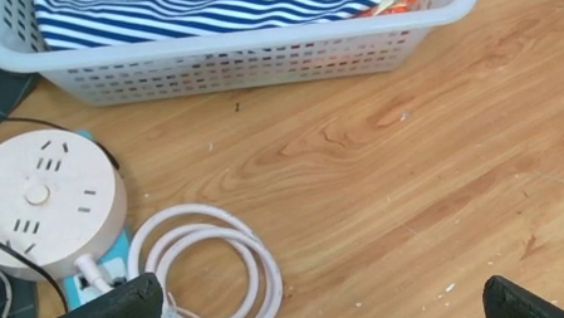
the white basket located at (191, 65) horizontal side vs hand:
Left
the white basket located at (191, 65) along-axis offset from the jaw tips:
246 mm
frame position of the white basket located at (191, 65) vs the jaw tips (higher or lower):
Higher
